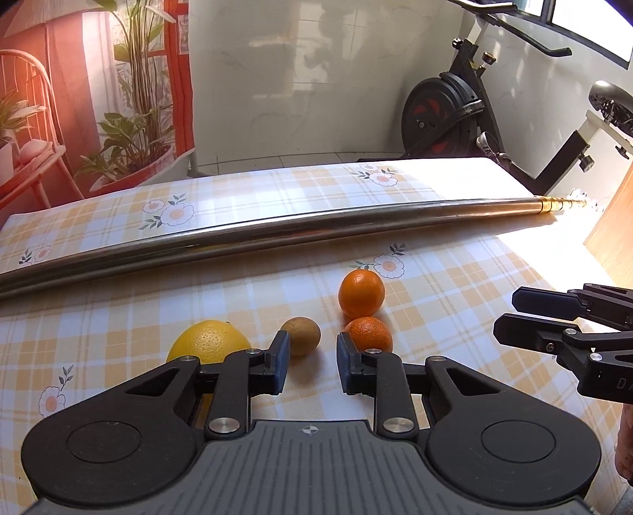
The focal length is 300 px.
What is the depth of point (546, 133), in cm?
80.9
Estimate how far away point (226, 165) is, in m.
1.286
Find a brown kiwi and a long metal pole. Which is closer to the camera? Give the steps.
Brown kiwi: at (303, 334), depth ≈ 19.5 cm
Long metal pole: at (277, 234), depth ≈ 26.1 cm
Depths: 19.5 < 26.1
Closer to the camera: brown kiwi
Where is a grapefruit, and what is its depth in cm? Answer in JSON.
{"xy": [208, 342], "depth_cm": 15.1}
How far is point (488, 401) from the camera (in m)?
0.060
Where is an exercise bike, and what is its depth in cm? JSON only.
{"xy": [467, 107], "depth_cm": 87.6}
